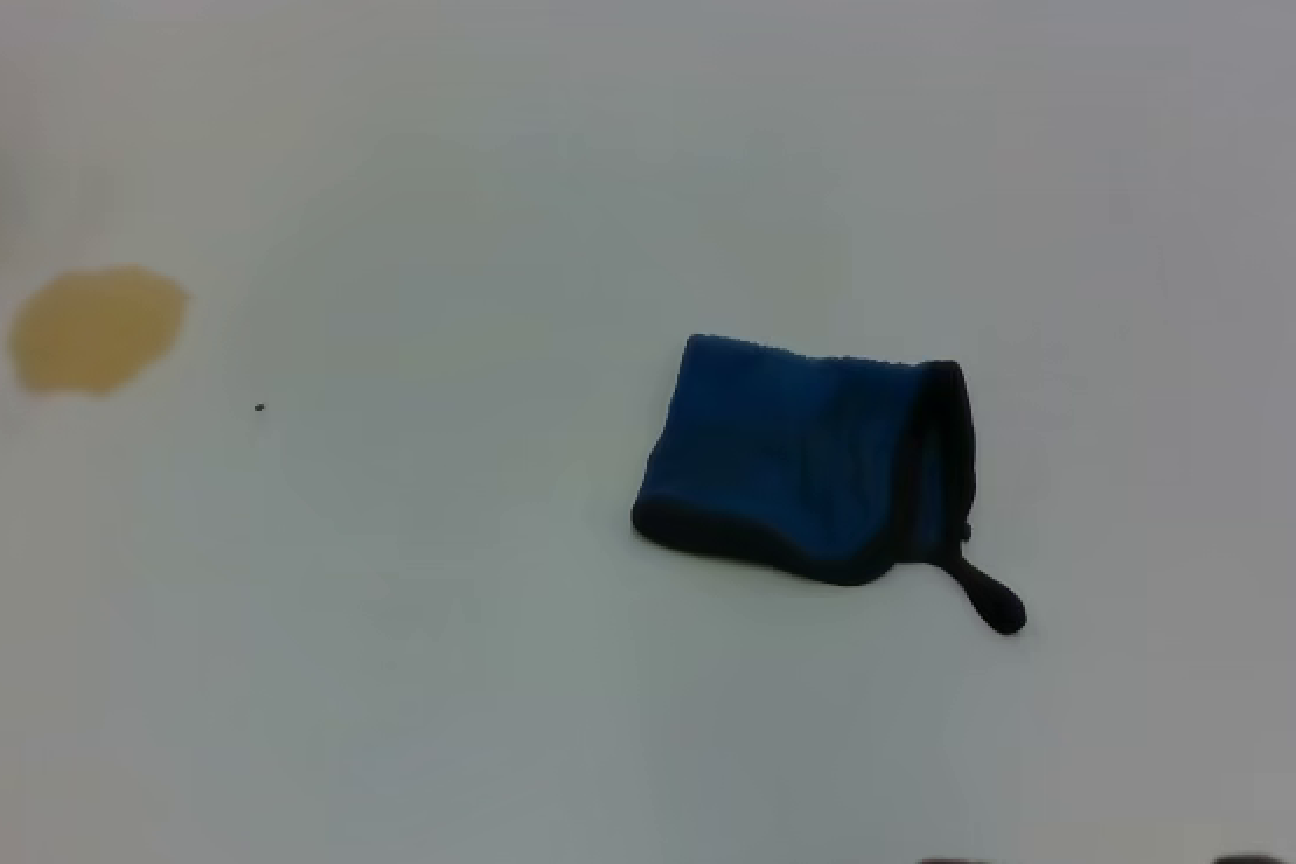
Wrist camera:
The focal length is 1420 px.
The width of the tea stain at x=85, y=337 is 71 millimeters.
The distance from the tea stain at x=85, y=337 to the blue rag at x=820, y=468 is 320 millimeters.
